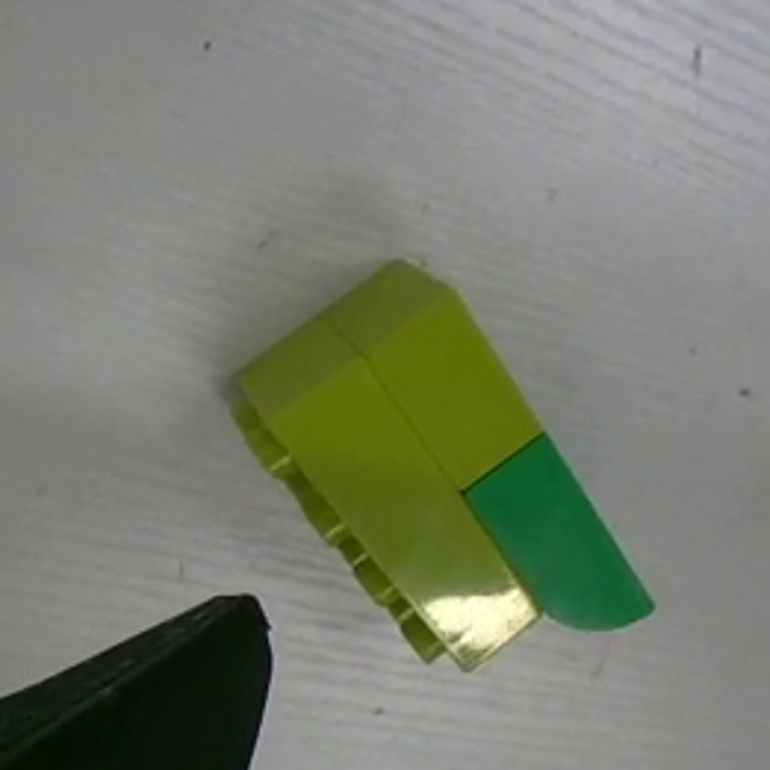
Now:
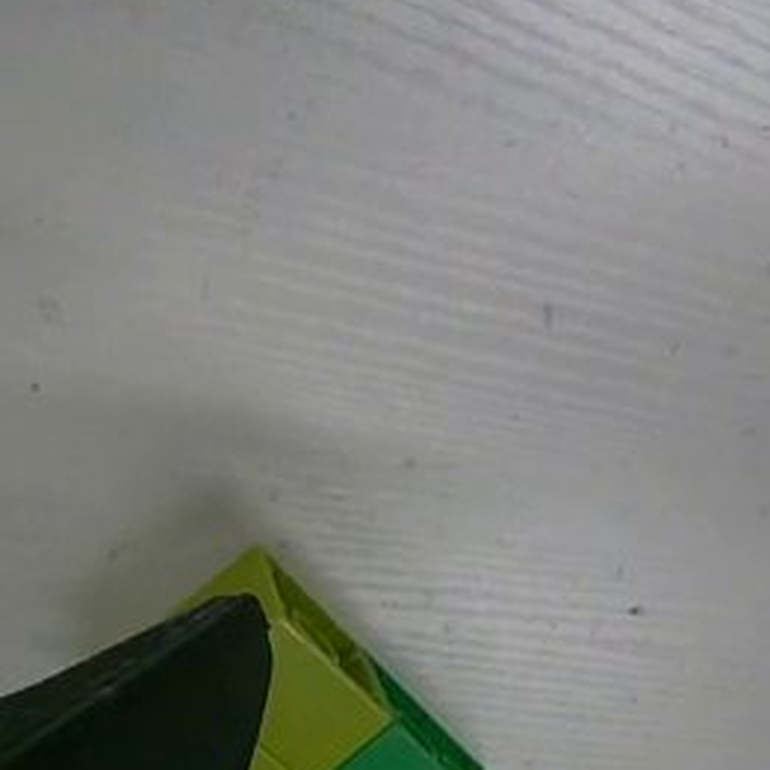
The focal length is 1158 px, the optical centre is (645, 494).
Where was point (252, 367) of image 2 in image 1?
[417, 61]
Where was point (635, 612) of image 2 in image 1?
[745, 394]
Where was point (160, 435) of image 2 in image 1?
[322, 119]
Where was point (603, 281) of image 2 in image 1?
[750, 31]
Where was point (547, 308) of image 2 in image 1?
[697, 50]
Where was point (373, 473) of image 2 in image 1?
[518, 198]
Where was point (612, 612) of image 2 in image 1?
[723, 389]
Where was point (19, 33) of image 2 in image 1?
out of view
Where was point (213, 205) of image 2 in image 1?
out of view
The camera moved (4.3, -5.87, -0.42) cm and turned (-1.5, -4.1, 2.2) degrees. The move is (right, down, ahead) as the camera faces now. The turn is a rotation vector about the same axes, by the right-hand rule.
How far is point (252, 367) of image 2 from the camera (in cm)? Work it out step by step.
In image 1: (417, 61)
Lens distortion: small
Corrected for the turn = (417, 61) rotated by (1.5, 4.1, -2.2) degrees = (483, 39)
Parallax in y = 39 − 367 = -328 px
Pixels from centre = 39 − 494 = -455 px
Depth = (focal length × move down − pixels from centre × move ahead) / parallax = (1158 × (-5.87) − (-455) × (-0.42)) / (-328) = (-6797.46 − 191.1) / (-328) = -6988.56 / (-328) = 21.3 cm
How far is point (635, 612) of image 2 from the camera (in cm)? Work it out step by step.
In image 1: (745, 394)
Lens distortion: small
Corrected for the turn = (745, 394) rotated by (1.5, 4.1, -2.2) degrees = (825, 357)
Parallax in y = 357 − 612 = -255 px
Pixels from centre = 357 − 494 = -137 px
Depth = (focal length × move down − pixels from centre × move ahead) / parallax = (1158 × (-5.87) − (-137) × (-0.42)) / (-255) = (-6797.46 − 57.54) / (-255) = -6855 / (-255) = 26.9 cm
